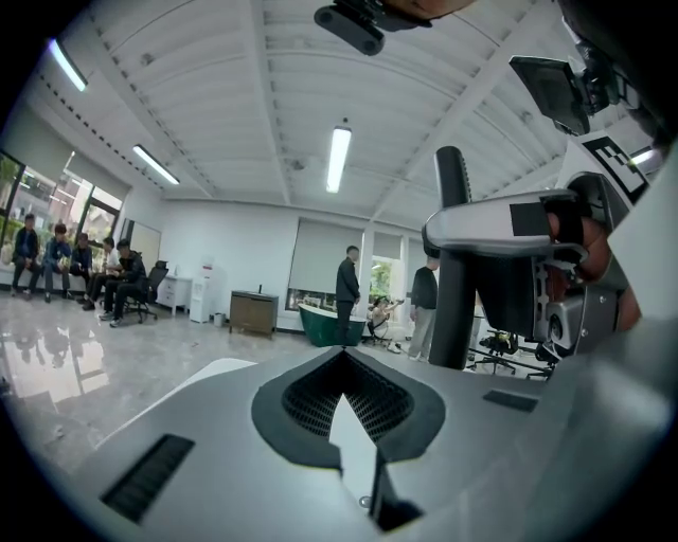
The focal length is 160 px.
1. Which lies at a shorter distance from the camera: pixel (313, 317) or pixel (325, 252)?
pixel (313, 317)
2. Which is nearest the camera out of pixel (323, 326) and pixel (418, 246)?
pixel (323, 326)
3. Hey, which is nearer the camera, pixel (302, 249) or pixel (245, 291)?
pixel (245, 291)
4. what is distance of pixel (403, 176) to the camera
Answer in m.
2.10 m
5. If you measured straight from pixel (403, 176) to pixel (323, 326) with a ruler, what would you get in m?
2.64 m
